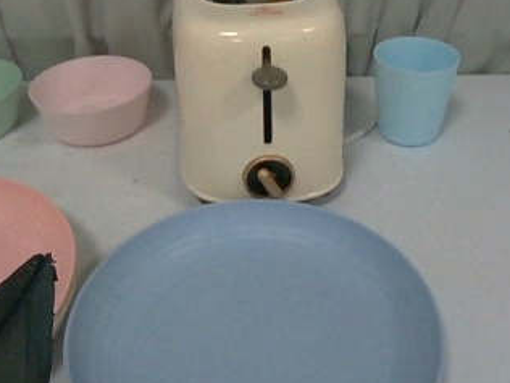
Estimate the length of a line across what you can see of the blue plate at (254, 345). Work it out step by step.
Physical size ≈ 22.3 cm
Edges: (65, 347), (441, 347)
Size in the image = 441 - 65 = 376 px
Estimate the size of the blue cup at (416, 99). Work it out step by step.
Physical size ≈ 10.5 cm
Edges: (416, 37), (416, 146)
Size in the image = 146 - 37 = 109 px
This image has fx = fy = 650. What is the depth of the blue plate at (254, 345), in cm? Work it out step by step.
Distance = focal length · physical size / size in the image = 650 · 22.3 / 376 = 38.6 cm
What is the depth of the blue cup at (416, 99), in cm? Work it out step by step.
Distance = focal length · physical size / size in the image = 650 · 10.5 / 109 = 62.6 cm
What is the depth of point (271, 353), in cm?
40.1
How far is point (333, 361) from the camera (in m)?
0.395
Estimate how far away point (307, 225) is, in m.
0.481
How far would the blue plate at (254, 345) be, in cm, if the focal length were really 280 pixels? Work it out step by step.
Distance = focal length · physical size / size in the image = 280 · 22.3 / 376 = 16.6 cm
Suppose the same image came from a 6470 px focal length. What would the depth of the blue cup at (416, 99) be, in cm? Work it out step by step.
Distance = focal length · physical size / size in the image = 6470 · 10.5 / 109 = 623.3 cm
